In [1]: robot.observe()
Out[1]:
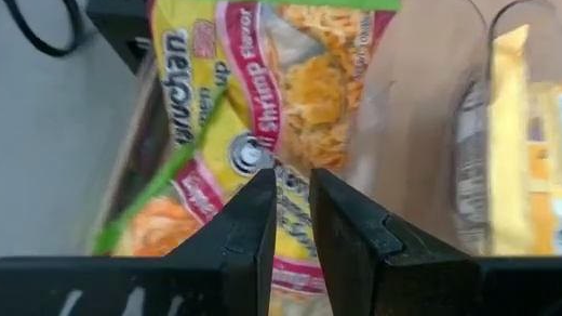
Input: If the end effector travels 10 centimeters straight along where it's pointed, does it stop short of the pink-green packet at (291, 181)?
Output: No.
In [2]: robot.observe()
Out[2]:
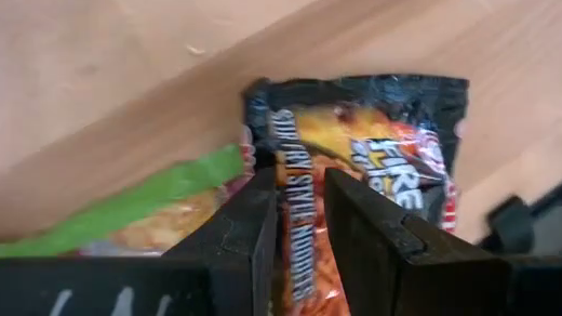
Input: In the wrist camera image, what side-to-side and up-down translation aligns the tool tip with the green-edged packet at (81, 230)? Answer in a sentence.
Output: Adjust 8.3 centimeters to the left and 3.0 centimeters down.
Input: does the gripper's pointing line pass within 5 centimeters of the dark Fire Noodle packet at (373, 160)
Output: Yes.
